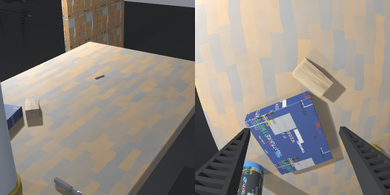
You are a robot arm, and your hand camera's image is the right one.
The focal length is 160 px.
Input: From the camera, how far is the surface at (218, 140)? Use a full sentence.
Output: The z-distance from the camera to the surface at (218, 140) is 331 millimeters.
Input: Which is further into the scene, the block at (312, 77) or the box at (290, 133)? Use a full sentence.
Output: Comparing how far the block at (312, 77) and the box at (290, 133) are from the camera, the farther is the box.
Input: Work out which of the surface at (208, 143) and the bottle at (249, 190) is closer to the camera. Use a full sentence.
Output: Looking at the surface at (208, 143) and the bottle at (249, 190), what sits nearer the lens is the bottle at (249, 190).
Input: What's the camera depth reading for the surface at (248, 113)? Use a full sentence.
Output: Looking through the camera, the surface at (248, 113) is about 304 millimeters away.
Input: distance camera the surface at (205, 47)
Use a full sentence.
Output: Along the camera's viewing axis, the surface at (205, 47) is 242 millimeters out.
